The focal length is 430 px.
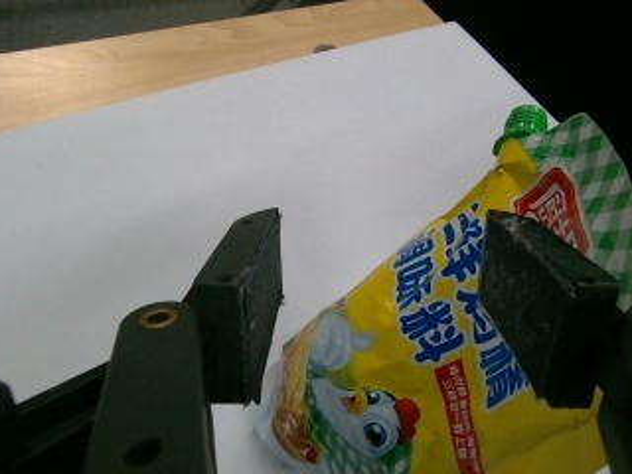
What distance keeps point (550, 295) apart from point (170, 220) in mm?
257

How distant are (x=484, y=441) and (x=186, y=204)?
235mm

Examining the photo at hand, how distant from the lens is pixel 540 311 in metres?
0.076

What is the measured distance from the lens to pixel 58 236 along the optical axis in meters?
0.261

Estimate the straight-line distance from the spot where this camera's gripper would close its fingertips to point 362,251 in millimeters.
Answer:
216

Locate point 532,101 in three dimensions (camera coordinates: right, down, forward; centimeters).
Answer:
(28.1, -17.6, 53.8)

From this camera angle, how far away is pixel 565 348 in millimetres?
71

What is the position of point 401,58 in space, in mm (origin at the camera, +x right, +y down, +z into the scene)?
(98, -204, 481)

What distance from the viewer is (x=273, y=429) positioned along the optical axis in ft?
0.698

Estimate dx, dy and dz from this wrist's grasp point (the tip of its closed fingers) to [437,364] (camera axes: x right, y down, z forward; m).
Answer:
(0.030, 0.042, 0.049)

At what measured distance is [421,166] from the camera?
15.69 inches

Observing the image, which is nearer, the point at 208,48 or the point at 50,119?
the point at 50,119

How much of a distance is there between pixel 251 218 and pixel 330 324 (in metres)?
0.108

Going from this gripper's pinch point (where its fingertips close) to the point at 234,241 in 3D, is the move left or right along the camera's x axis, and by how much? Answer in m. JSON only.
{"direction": "left", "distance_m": 0.034}

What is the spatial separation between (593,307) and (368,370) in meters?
0.118

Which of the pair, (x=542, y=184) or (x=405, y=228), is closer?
(x=542, y=184)

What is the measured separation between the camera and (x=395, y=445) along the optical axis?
164 millimetres

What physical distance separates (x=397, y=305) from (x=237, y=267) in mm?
110

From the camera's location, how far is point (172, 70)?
38.8cm

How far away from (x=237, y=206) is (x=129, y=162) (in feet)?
0.259

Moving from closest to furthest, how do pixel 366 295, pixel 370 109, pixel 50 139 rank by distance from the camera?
1. pixel 366 295
2. pixel 50 139
3. pixel 370 109

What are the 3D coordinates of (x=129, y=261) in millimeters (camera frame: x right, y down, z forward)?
(-113, 15, 266)

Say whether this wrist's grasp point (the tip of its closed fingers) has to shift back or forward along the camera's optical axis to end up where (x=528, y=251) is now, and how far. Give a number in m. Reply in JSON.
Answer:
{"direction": "back", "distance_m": 0.031}

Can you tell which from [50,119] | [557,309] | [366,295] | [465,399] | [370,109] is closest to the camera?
[557,309]

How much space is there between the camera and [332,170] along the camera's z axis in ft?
1.175

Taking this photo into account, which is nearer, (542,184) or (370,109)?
(542,184)

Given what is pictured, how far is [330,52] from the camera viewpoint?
1.450 feet
